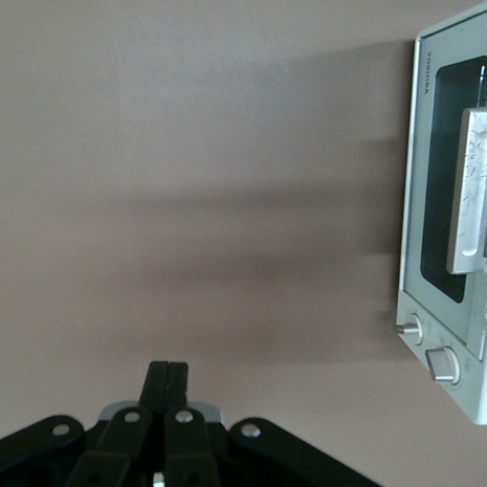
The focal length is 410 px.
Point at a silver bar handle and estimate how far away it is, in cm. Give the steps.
Location: (472, 190)
Edge pixels: (466, 274), (485, 107)
Span in pixels = √((485 − 466)² + (274 − 107)²) = 168 px
Actual span ≈ 13.5 cm
Depth = focal length × actual span ÷ span in pixels = 410 × 13.5 ÷ 168 = 32.9 cm
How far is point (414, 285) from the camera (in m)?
0.481
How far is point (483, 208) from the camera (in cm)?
32.3
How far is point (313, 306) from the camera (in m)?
0.557
